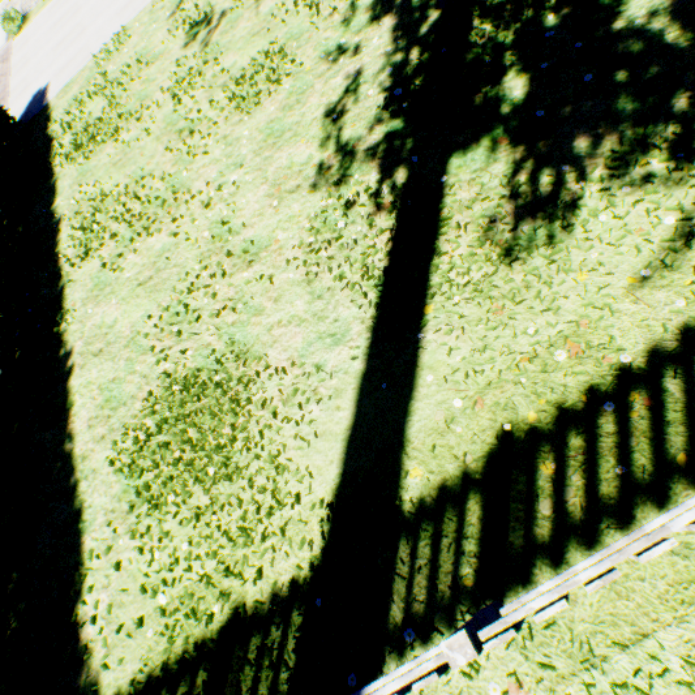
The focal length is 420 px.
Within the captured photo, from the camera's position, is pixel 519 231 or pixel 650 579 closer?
pixel 650 579

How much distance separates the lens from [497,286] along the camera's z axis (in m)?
3.98

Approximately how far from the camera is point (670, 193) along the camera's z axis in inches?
142

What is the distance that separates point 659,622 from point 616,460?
102cm

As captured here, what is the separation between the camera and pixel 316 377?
181 inches

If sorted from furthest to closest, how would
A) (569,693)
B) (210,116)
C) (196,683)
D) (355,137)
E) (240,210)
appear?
(210,116) → (240,210) → (355,137) → (196,683) → (569,693)

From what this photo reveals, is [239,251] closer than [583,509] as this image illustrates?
No

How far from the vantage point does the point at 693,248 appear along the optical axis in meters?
3.41

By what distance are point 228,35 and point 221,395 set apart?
324 inches

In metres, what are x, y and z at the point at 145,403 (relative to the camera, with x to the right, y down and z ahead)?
(-2.74, 0.76, 5.68)

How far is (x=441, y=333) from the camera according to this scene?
4.13 m

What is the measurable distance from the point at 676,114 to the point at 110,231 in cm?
857

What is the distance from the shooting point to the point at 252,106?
7367 millimetres

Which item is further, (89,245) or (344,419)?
(89,245)

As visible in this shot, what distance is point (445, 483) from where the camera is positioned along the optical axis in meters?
3.59

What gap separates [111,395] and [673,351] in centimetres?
663

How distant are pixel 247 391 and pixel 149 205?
15.9ft

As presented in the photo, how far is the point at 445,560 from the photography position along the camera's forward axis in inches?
133

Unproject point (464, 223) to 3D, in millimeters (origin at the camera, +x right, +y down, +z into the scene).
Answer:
(1240, -1310, 4399)

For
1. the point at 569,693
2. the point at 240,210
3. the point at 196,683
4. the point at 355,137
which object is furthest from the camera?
the point at 240,210

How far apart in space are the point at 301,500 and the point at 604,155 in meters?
4.50

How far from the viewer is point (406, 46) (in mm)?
6071

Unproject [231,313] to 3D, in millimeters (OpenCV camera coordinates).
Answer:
(-1556, -452, 5590)
